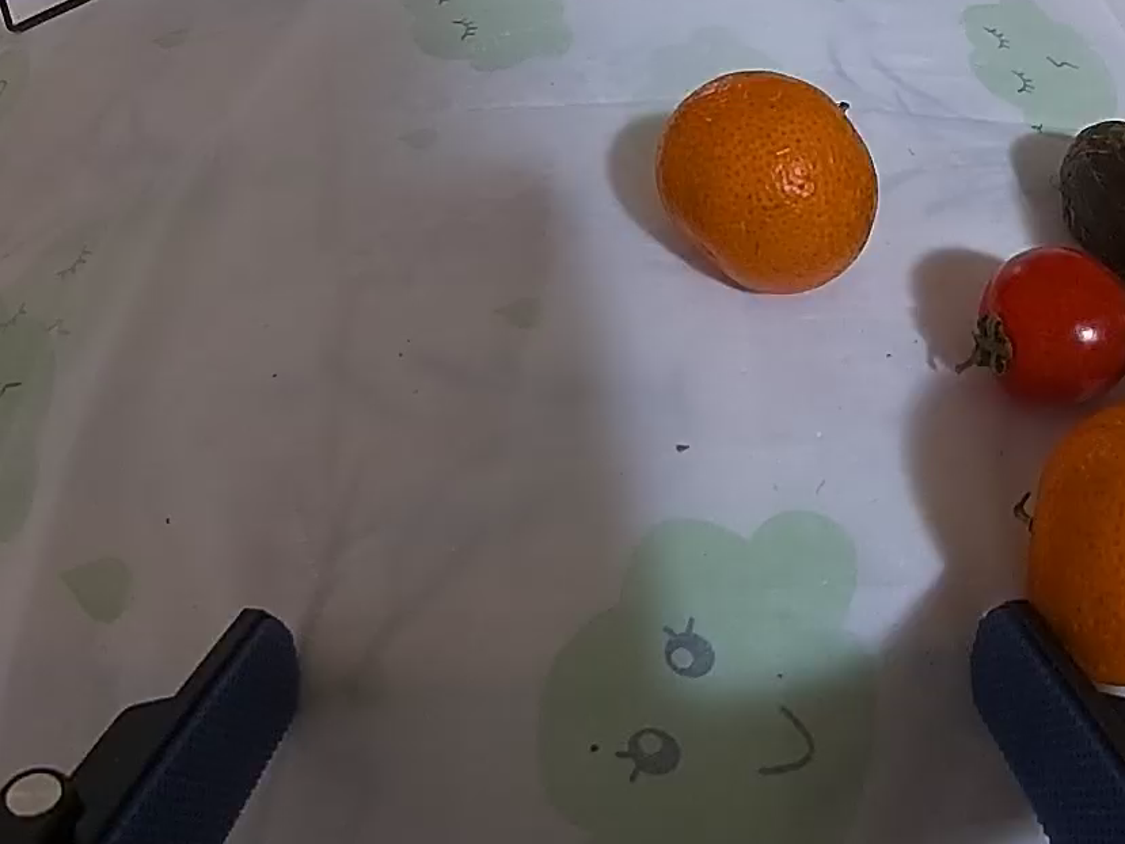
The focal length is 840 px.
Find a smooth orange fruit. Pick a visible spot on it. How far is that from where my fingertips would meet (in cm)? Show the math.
Where the fingertips would meet: pixel (630, 595), depth ≈ 13.1 cm
Smooth orange fruit: pixel (764, 177), depth ≈ 12.7 cm
Ahead = object depth − fingertip depth = 12.7 − 13.1 = -0.4 cm
Right of the fingertips ≈ 2.1 cm
Down from the fingertips ≈ -6.6 cm
Total distance = √(ahead² + right² + down²) = √((-0.4)² + 2.1² + (-6.6)²) = 6.9 cm
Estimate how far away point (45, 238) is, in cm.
16.7
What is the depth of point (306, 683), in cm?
10.9
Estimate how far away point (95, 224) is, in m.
0.17
